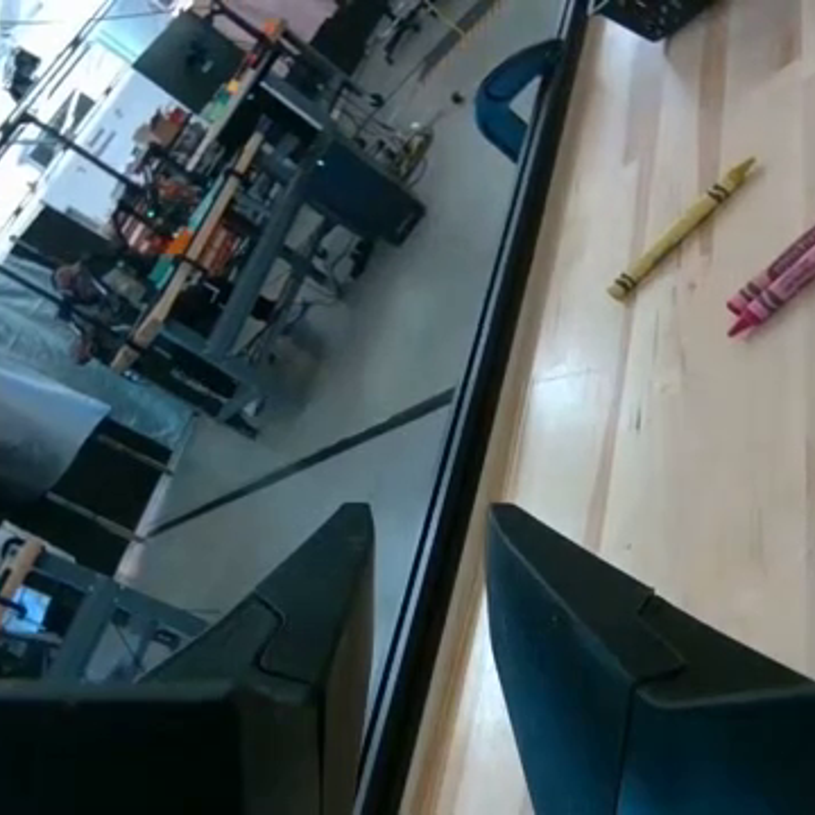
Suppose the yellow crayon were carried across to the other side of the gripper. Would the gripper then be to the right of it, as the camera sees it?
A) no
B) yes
B
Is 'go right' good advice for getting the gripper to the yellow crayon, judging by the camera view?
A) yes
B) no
A
